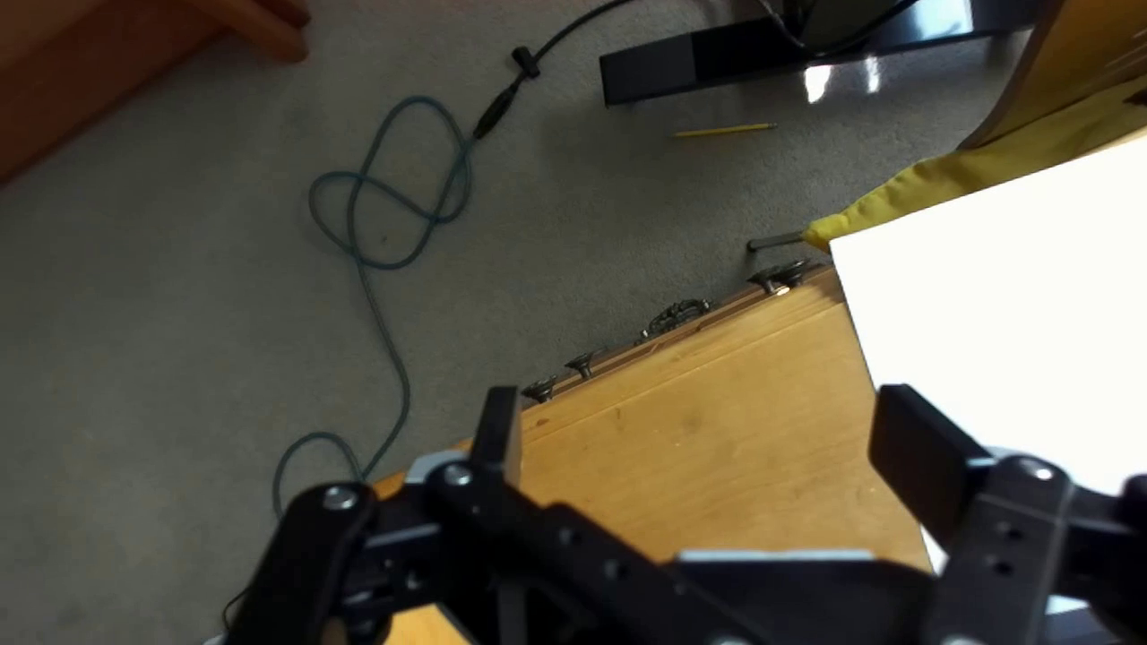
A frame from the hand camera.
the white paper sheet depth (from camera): 301 mm
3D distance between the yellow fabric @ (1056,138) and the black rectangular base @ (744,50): 531 mm
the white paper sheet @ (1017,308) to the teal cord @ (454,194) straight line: 1005 mm
